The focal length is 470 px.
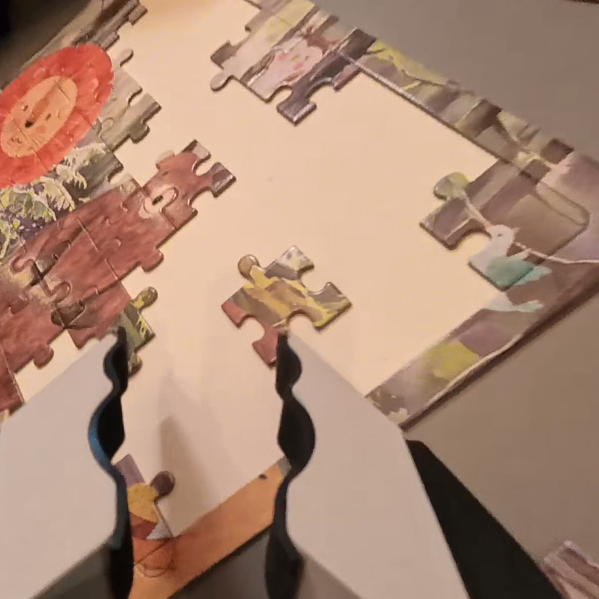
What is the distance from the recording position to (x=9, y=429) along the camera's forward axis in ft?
0.261

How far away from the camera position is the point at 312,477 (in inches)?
3.16

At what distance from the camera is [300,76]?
0.216 metres

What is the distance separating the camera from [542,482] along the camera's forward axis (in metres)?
0.128

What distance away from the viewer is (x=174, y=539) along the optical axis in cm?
13.6

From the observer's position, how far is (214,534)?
135 millimetres

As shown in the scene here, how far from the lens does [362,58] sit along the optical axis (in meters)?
0.212

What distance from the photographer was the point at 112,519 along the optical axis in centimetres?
6.5

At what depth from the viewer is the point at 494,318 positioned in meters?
0.151

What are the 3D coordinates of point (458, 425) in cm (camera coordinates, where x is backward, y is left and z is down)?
(-13.9, -4.2, 3.7)
